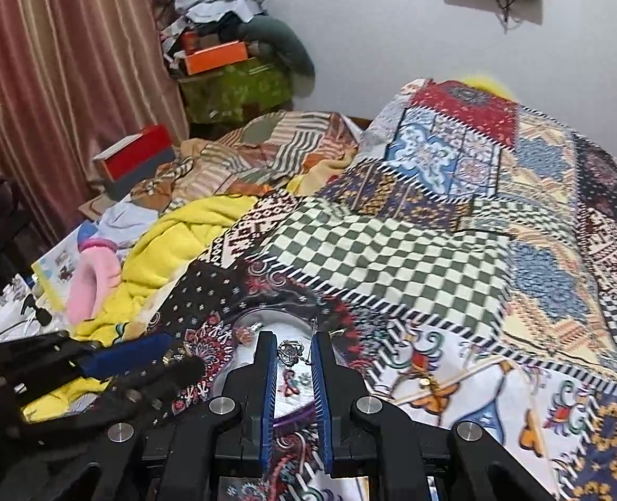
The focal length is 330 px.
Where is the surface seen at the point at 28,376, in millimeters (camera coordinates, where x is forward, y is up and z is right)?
(109, -62, -139)

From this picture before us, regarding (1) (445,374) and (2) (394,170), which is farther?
(2) (394,170)

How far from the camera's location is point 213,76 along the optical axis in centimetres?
133.2

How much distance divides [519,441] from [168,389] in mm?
246

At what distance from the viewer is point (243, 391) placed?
8.4 cm

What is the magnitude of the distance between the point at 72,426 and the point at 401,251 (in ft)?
1.02

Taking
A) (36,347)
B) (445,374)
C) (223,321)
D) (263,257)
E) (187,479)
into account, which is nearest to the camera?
(187,479)

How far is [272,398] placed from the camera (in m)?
0.08

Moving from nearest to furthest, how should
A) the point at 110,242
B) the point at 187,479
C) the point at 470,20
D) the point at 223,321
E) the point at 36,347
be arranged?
the point at 187,479, the point at 36,347, the point at 223,321, the point at 110,242, the point at 470,20

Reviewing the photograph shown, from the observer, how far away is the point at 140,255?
468mm

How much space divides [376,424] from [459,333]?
201mm

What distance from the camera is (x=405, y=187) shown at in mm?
511

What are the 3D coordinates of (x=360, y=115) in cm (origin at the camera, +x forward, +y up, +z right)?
(160.7, 70.9, 28.0)

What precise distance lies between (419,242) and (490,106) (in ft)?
1.65

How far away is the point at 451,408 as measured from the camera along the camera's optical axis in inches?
8.21

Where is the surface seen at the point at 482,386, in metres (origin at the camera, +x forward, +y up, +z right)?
(0.207, -0.101, 0.133)

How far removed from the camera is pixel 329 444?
6.9 centimetres

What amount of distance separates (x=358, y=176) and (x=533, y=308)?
1.118 ft

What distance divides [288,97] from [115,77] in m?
0.96

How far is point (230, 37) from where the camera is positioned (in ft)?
4.09

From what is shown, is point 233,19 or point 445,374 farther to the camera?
point 233,19

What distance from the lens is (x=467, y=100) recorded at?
60.4 centimetres

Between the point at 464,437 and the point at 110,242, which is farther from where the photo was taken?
the point at 110,242
